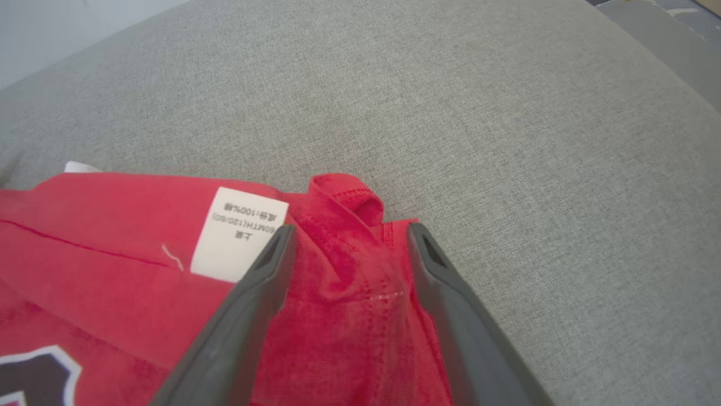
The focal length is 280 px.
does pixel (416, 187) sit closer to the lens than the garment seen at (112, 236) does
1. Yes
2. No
2. No
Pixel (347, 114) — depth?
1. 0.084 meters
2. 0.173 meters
2. 0.173 meters
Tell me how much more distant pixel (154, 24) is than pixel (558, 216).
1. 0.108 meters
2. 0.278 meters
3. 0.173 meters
1. 0.108 meters
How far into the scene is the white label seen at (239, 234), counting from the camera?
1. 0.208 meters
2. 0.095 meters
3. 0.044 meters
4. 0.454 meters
2. 0.095 meters
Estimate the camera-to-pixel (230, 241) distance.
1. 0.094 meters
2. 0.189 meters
1. 0.094 meters
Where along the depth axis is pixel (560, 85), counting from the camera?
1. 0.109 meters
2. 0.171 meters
2. 0.171 meters
